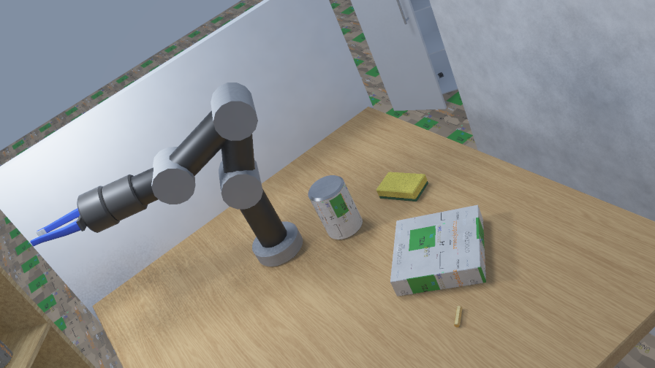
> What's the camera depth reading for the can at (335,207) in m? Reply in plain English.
Close to 1.3 meters.
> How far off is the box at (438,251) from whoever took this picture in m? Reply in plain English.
Approximately 1.1 meters.
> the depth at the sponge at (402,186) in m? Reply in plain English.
The camera is 1.3 meters from the sponge at (402,186).
